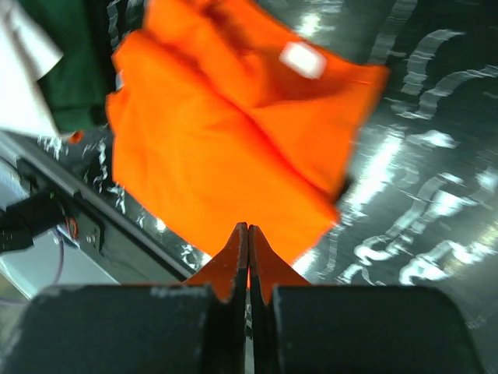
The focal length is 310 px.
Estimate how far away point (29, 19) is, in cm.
25.1
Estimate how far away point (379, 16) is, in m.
0.188
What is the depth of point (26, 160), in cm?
50.2
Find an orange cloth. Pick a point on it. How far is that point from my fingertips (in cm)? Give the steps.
Where the fingertips would meet: at (248, 230), depth ~ 14.9 cm
Orange cloth: at (229, 139), depth ~ 23.6 cm
Ahead = object depth - fingertip depth = 23.6 - 14.9 = 8.7 cm
Right of the fingertips ~ -1.6 cm
Down from the fingertips ~ -5.8 cm
Distance = sqrt(ahead**2 + right**2 + down**2) = sqrt(8.7**2 + (-1.6)**2 + (-5.8)**2) = 10.6 cm
